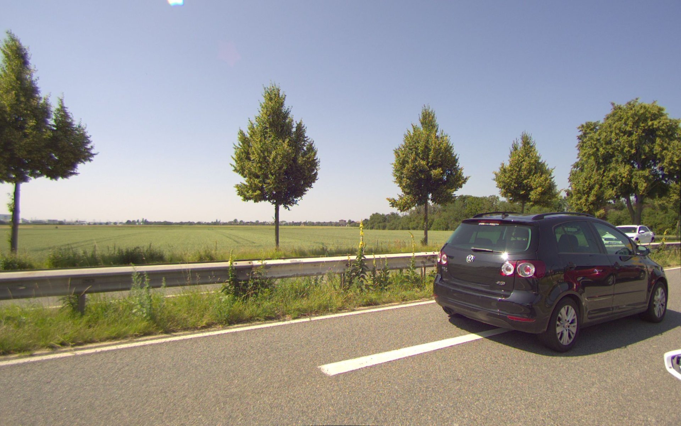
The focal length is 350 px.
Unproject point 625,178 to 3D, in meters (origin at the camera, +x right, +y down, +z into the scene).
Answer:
(35.33, -4.46, 43.69)

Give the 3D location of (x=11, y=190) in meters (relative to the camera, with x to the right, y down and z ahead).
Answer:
(-14.64, -1.05, 15.44)

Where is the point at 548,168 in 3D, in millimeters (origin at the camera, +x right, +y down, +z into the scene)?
(19175, -4229, 32554)

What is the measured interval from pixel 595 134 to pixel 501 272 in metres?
53.2

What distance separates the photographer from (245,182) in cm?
1920

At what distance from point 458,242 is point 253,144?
1662 centimetres

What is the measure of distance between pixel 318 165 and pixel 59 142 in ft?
44.8

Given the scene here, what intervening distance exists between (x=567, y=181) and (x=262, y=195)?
1810 inches

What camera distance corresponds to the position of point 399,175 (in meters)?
28.4

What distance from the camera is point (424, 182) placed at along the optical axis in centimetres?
2717

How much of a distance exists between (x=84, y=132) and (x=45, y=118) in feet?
5.17

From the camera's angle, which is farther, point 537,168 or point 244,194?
point 537,168

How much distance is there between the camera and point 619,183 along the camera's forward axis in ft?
141

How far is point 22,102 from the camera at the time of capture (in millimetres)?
14552

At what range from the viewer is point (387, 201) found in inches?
1066

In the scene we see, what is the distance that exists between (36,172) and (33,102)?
2815mm

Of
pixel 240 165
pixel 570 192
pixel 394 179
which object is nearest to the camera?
pixel 240 165

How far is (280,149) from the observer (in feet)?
64.9

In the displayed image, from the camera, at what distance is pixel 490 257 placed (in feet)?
13.1

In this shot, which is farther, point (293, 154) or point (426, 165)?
point (426, 165)

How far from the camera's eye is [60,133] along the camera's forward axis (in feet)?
51.0

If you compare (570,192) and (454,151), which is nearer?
(454,151)

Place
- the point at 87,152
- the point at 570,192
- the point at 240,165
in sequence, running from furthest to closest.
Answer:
1. the point at 570,192
2. the point at 240,165
3. the point at 87,152
